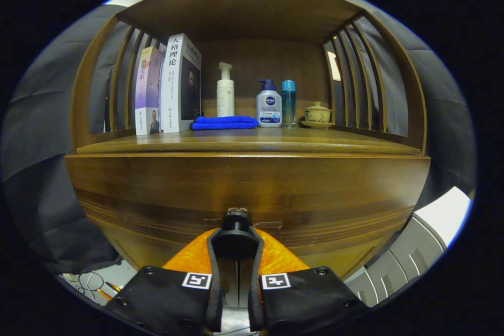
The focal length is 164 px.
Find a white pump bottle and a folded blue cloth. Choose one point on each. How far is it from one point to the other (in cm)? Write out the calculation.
White pump bottle: pixel (225, 91), depth: about 35.2 cm
Folded blue cloth: pixel (224, 123), depth: about 32.4 cm
Offset across the image: about 10.4 cm
Depth offset = 35.2 - 32.4 = 2.8 cm
Total distance = sqrt(offset across the image^2 + depth offset^2) = sqrt(10.4^2 + 2.8^2) = 10.8 cm
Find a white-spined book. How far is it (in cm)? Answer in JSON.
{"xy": [179, 83], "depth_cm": 27.0}
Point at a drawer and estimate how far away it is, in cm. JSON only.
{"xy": [315, 214], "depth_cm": 15.5}
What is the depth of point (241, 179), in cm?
14.8
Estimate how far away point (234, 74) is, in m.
0.424
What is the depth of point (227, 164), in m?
0.146
